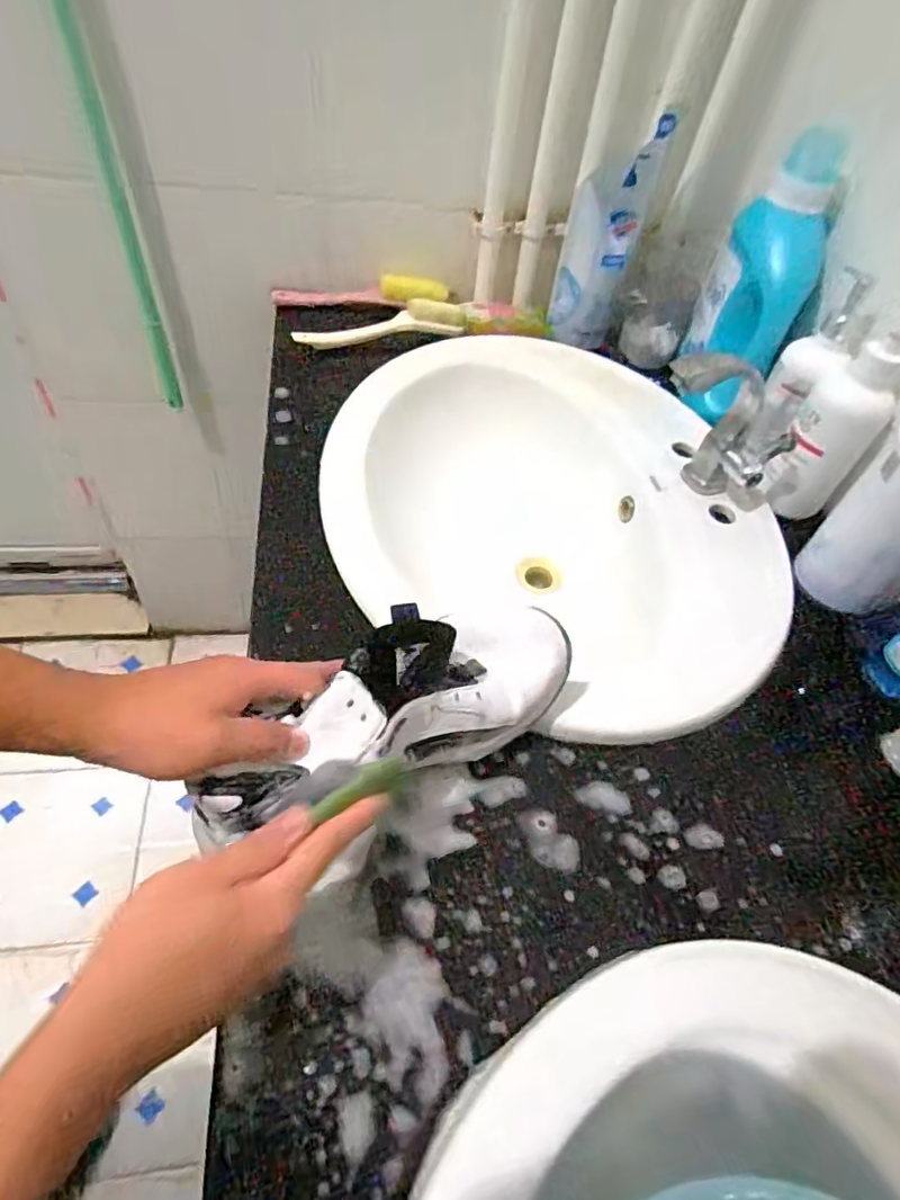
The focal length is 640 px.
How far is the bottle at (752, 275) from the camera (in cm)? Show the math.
Opposite edges: (835, 129), (699, 415)
True size ≈ 33.0 cm
Apparent size = √((835 − 699)² + (415 − 129)²) = 317 px
Depth = focal length × true size ÷ apparent size = 640 × 33.0 ÷ 317 = 66.6 cm
